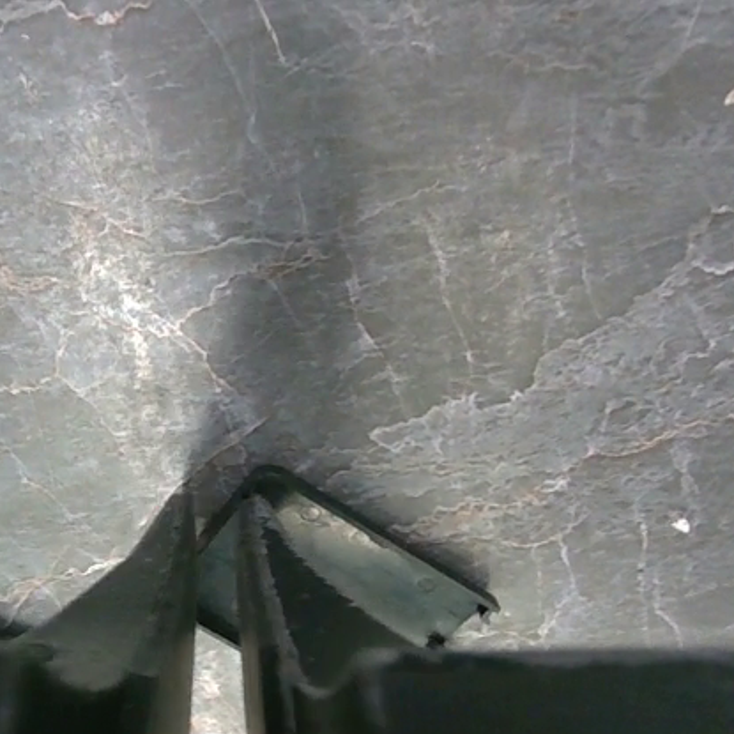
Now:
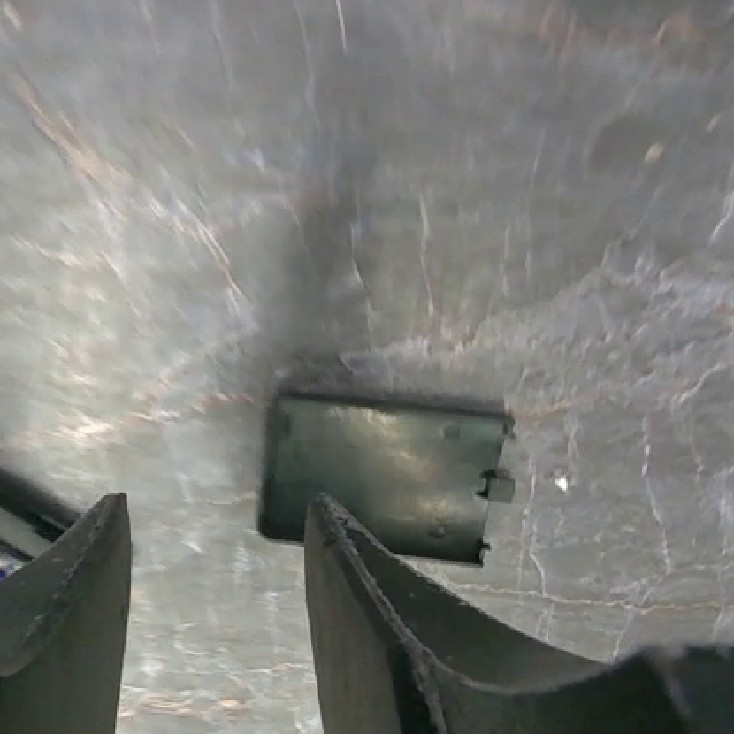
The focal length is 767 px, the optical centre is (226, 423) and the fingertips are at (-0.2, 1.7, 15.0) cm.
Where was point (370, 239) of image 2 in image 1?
[374, 292]
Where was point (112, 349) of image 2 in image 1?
[98, 478]
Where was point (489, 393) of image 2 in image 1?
[566, 442]
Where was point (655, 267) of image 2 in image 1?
out of view
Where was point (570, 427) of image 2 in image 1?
[681, 459]
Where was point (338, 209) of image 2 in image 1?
[324, 264]
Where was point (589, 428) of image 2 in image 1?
[707, 456]
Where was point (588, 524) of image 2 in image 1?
[725, 565]
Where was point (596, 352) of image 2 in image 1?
[700, 366]
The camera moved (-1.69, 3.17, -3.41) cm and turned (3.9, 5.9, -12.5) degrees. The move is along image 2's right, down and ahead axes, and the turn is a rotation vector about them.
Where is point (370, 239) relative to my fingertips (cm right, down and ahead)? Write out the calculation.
Match in image 1: (374, 292)
Lens distortion: small
With the camera's turn undone = (374, 292) rotated by (-3.9, -5.9, 12.5) degrees = (312, 372)
Disparity in y = 372 - 239 = 133 px
Pixels from centre = 372 - 423 = -51 px
Depth = (focal length * move down - pixels from centre * move ahead) / disparity = (767 * 3.17 - (-51) * (-3.41)) / 133 = (2431.39 - 173.91) / 133 = 2257.48 / 133 = 17.0 cm
Right of the camera = (x - centre x) * depth / focal length = (370 - 226) * 17.0 / 767 = 3.2 cm
Down from the camera = (y - centre y) * depth / focal length = (239 - 423) * 17.0 / 767 = -4.1 cm
From the fingertips = (right, down, depth) - fingertips = (3.2, -4.1, 17.0) - (-0.2, 1.7, 15.0) = (3.4, -5.8, 2.0) cm
Between the fingers? no
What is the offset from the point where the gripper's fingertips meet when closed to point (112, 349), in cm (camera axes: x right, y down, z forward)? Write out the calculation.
Match in image 1: (98, 478)
Lens distortion: small
With the camera's turn undone = (98, 478) rotated by (-3.9, -5.9, 12.5) degrees = (0, 494)
Disparity in y = 494 - 349 = 145 px
Pixels from centre = 494 - 423 = 71 px
Depth = (focal length * move down - pixels from centre * move ahead) / disparity = (767 * 3.17 - 71 * (-3.41)) / 145 = (2431.39 - (-242.11)) / 145 = 2673.5 / 145 = 18.4 cm
Right of the camera = (x - centre x) * depth / focal length = (112 - 226) * 18.4 / 767 = -2.7 cm
Down from the camera = (y - centre y) * depth / focal length = (349 - 423) * 18.4 / 767 = -1.8 cm
From the fingertips = (right, down, depth) - fingertips = (-2.7, -1.8, 18.4) - (-0.2, 1.7, 15.0) = (-2.5, -3.5, 3.4) cm
Between the fingers? no
